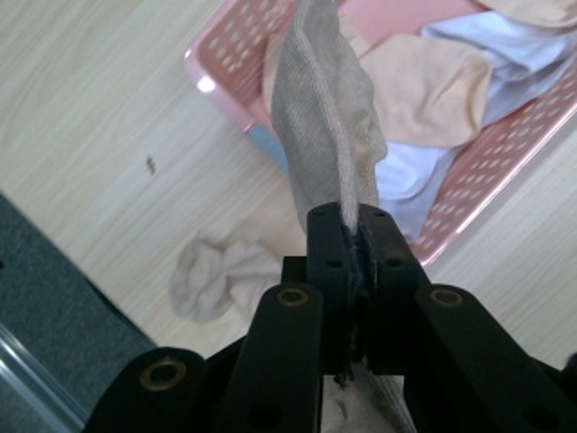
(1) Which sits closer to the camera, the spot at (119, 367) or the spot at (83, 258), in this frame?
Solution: the spot at (83, 258)
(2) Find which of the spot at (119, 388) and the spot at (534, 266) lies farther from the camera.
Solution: The spot at (534, 266) is the more distant one.
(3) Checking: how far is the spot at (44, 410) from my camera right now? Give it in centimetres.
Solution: I'd estimate 103.2 cm.
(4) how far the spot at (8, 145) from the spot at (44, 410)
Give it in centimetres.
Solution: It comes to 95.5 cm.
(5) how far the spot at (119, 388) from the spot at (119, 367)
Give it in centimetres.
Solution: Somewhere around 111.3 cm.
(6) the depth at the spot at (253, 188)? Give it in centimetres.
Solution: Maybe 34.0 cm.
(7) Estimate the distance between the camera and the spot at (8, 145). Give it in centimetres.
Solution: Roughly 35.5 cm from the viewpoint.
